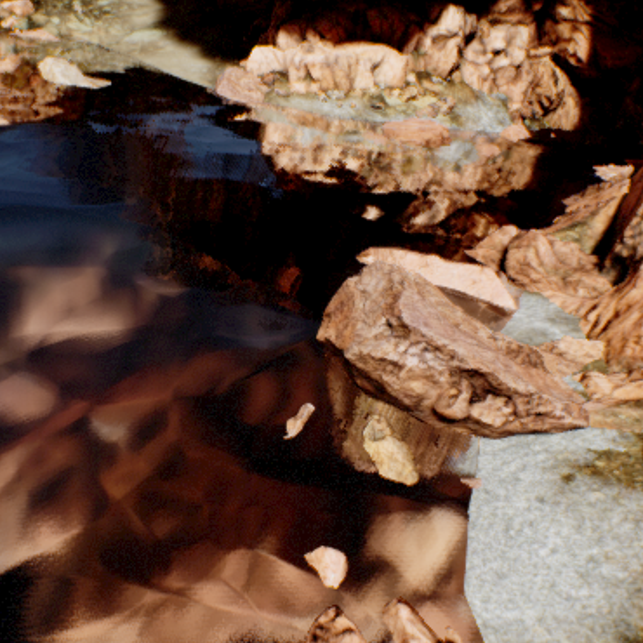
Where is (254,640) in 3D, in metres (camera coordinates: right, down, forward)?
(-0.90, 4.22, 7.20)

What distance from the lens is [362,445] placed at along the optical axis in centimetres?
1076

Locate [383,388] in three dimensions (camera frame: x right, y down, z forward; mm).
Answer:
(1186, 1341, 11185)

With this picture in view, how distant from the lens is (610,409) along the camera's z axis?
11.9 metres

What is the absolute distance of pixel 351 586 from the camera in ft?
26.9

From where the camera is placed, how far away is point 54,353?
36.4ft

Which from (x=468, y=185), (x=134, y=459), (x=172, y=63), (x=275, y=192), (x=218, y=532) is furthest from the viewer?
(x=172, y=63)

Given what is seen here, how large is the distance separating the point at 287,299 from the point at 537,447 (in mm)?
6951

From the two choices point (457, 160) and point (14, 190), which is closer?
point (14, 190)

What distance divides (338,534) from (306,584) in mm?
1079

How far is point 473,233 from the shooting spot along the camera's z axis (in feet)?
71.7

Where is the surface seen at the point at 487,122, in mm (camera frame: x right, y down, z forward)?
(11296, -13725, 40053)

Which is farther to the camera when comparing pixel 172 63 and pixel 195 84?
pixel 172 63

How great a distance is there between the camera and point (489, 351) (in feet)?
37.4

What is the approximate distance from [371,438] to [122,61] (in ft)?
120

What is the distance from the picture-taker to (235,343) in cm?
1267

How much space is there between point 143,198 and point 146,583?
556 inches

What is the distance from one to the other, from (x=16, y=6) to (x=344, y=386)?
1775 inches

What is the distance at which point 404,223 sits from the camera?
70.3ft

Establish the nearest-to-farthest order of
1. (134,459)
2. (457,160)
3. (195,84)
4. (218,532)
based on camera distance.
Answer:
(218,532), (134,459), (457,160), (195,84)

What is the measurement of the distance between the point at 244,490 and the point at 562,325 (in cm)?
1067

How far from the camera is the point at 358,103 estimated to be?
36.6 metres

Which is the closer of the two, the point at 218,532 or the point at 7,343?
the point at 218,532
